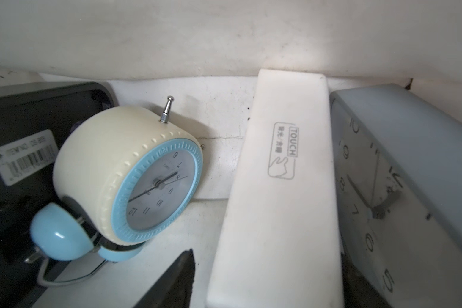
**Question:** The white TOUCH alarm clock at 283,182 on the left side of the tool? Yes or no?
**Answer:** no

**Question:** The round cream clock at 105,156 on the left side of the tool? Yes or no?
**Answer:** yes

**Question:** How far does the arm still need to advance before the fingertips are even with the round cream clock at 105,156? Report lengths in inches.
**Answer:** 1.5

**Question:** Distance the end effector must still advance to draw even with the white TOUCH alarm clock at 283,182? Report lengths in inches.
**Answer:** 0.5

